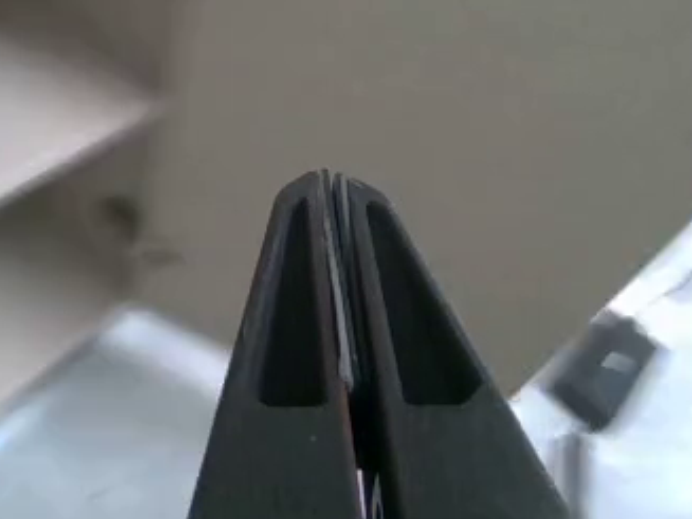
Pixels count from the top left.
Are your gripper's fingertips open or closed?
Closed
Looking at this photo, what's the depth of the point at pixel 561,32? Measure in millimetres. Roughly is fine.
383
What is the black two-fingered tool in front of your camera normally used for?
Gripping and picking up objects
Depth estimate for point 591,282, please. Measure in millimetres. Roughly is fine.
481
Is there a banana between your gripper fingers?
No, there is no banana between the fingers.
